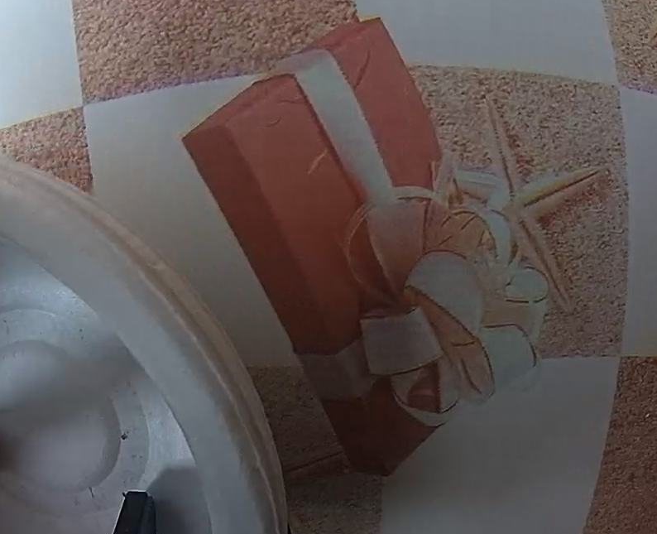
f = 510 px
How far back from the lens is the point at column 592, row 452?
That's 14.0 centimeters.
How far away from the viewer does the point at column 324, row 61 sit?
12.3 centimeters or so.
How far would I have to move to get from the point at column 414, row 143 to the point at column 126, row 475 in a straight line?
Somewhere around 11.9 centimeters.
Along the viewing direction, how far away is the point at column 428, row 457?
The depth is 13.9 centimeters.
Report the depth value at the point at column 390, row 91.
12.4 centimeters or so.
